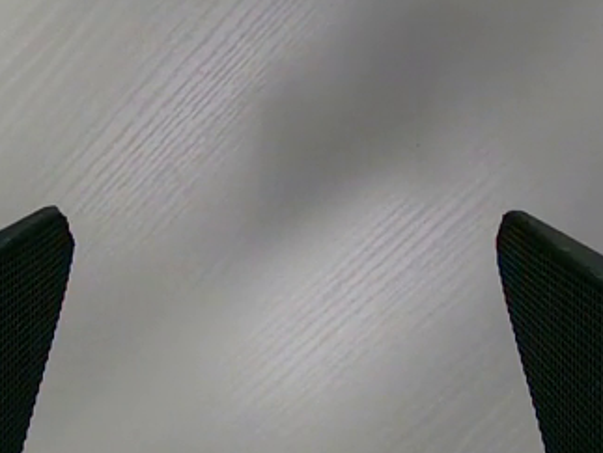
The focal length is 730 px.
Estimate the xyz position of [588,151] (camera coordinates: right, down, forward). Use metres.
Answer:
(0.105, -0.028, 0.268)

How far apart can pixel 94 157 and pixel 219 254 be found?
61mm

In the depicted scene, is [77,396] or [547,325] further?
[77,396]

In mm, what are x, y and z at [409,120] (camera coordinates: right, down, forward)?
(40, -40, 269)

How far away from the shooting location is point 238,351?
0.297m

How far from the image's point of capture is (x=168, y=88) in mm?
272

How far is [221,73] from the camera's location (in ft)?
0.883

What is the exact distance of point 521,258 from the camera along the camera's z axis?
13.6cm

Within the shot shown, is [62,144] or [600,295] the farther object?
[62,144]

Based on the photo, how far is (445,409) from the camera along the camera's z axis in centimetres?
29.7

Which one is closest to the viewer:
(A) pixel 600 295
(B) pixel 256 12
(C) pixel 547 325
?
(A) pixel 600 295

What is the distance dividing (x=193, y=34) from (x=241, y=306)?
4.22 inches

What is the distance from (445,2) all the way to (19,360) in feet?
0.639

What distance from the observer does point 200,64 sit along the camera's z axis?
26.9 cm

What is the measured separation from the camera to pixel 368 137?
27.2 cm

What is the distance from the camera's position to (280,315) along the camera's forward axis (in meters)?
0.292

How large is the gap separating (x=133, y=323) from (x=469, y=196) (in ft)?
0.462

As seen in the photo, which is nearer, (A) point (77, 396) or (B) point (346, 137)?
(B) point (346, 137)

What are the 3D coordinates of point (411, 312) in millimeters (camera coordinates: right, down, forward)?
(42, 32, 288)

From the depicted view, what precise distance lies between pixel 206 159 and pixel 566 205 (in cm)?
13.6

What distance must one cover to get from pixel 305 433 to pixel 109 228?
113 millimetres

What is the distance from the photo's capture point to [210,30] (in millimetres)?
265

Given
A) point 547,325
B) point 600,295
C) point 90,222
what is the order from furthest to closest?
point 90,222, point 547,325, point 600,295
